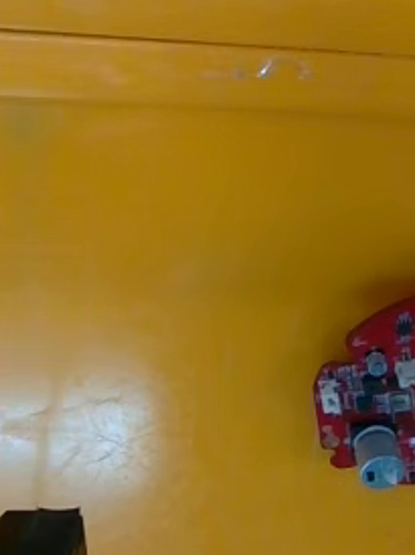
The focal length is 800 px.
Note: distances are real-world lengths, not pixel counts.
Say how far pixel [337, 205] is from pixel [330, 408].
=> 71mm
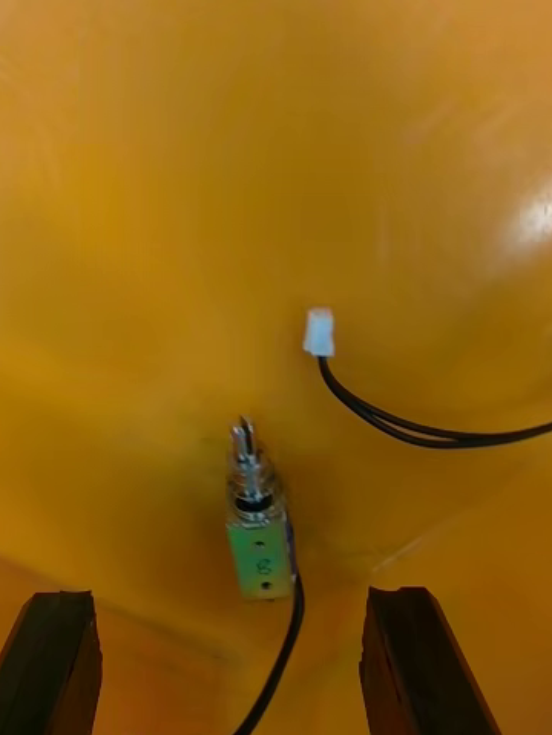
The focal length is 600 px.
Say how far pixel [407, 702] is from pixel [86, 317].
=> 86mm
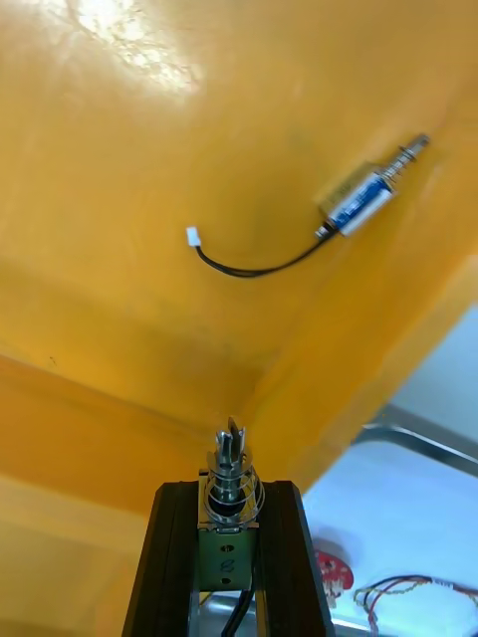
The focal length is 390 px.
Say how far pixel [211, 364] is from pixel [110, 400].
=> 63mm
